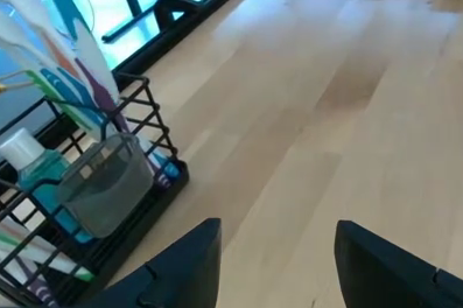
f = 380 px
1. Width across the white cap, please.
About 2.2 centimeters.
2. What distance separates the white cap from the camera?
About 25.1 centimeters.
